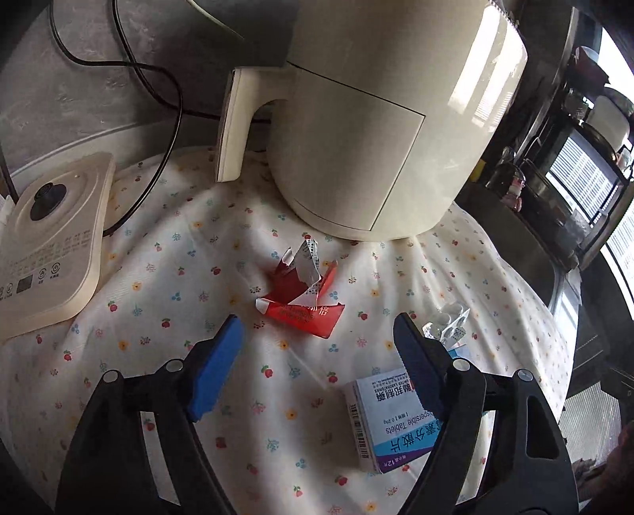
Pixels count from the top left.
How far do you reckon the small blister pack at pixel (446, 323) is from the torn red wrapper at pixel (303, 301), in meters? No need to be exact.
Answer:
It comes to 0.11 meters.
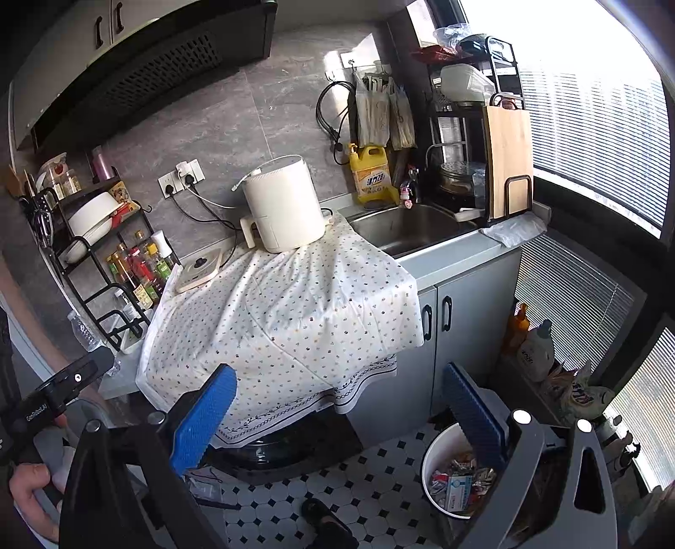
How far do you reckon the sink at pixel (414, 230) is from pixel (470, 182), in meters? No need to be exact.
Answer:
It comes to 0.30 meters.
